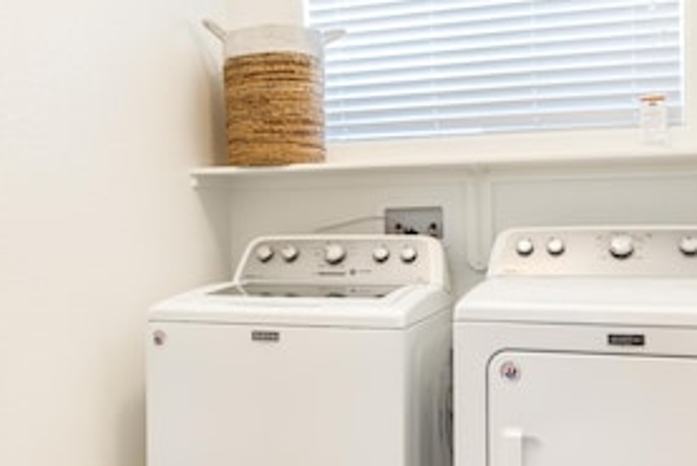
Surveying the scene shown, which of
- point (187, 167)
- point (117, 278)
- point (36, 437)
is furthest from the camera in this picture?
point (187, 167)

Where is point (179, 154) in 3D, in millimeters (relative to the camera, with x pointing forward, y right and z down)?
(2167, -527, -243)

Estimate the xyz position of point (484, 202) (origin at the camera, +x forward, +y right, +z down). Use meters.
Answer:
(2.22, 0.42, -0.10)

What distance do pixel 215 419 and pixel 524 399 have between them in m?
0.71

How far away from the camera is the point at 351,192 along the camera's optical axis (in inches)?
92.9

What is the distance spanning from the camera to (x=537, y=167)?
7.12ft

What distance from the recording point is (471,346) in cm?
149

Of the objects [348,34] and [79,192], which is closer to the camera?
[79,192]

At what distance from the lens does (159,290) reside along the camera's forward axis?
204 centimetres

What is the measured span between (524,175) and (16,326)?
149cm

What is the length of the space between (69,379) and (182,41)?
1090mm

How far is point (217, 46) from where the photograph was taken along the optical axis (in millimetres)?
2413

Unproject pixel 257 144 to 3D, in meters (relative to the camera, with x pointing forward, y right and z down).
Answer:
(2.12, -0.28, -0.27)

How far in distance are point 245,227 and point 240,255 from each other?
0.10m

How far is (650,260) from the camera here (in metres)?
1.91

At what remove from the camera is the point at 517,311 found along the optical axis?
4.82 ft

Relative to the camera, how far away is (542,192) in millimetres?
2186

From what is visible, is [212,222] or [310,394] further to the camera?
[212,222]

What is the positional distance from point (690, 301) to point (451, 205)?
0.91 m

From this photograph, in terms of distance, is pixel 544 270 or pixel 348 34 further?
pixel 348 34

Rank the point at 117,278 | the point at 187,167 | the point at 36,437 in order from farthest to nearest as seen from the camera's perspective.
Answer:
the point at 187,167
the point at 117,278
the point at 36,437

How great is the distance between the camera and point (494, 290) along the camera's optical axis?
1695 mm

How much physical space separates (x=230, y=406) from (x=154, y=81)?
978 mm
